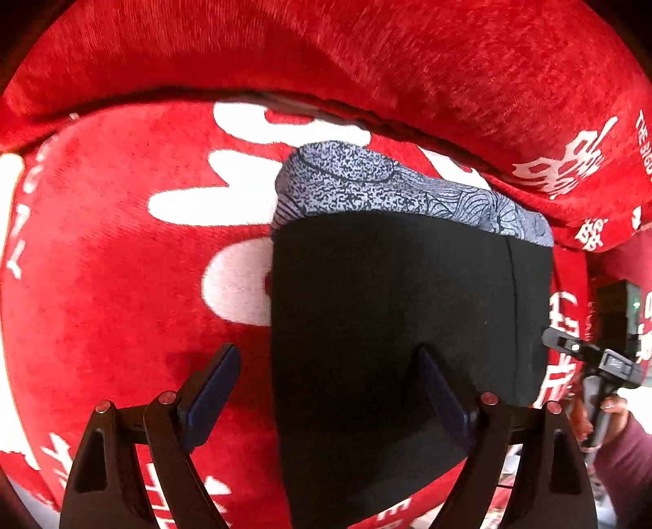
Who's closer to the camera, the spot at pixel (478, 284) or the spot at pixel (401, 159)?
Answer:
spot at pixel (478, 284)
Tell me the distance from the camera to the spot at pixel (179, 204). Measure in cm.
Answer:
14.2
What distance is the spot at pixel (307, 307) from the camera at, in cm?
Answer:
10.6
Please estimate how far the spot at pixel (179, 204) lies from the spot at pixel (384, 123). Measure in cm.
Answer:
19.0
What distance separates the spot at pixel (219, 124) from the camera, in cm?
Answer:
15.1
